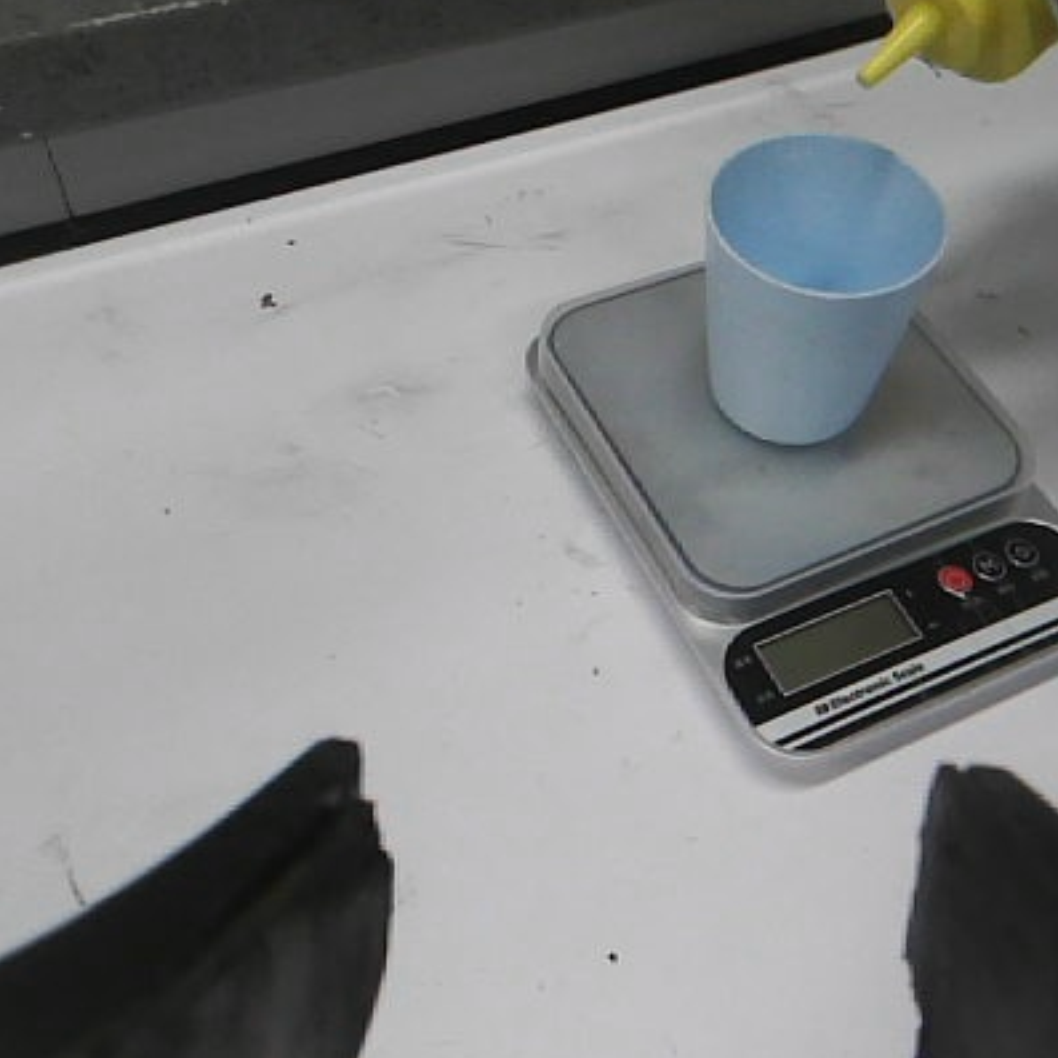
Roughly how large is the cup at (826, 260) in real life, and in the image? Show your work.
Physical size ≈ 9.9 cm
Opposite edges: (826, 134), (826, 438)
Size in the image = 438 − 134 = 304 px
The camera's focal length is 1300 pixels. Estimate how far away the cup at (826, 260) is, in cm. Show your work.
Depth = focal length × physical size / size in the image = 1300 × 9.9 / 304 = 42.3 cm
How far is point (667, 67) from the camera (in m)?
0.639
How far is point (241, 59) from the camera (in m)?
0.508
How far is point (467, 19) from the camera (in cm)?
54.4
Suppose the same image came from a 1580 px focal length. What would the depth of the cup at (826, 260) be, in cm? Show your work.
Depth = focal length × physical size / size in the image = 1580 × 9.9 / 304 = 51.5 cm
